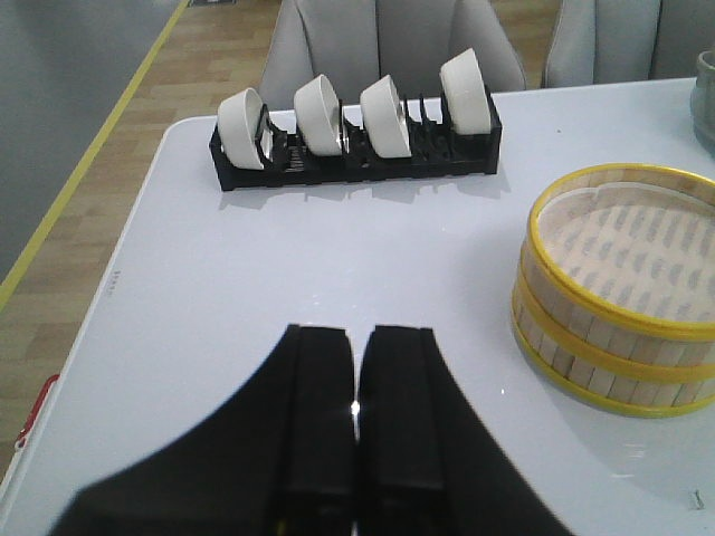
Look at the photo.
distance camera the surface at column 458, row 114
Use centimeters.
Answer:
Roughly 73.5 centimeters.
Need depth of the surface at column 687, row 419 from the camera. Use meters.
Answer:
Close to 0.497 meters.
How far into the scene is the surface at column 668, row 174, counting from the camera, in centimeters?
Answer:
The surface at column 668, row 174 sits about 56.5 centimeters away.
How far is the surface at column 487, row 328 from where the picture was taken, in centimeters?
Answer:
It's 58.9 centimeters away.
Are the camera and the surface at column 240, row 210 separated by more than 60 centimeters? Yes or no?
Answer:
yes
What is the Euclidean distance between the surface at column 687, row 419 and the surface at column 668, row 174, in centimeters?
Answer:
Around 24.0 centimeters, point to point.
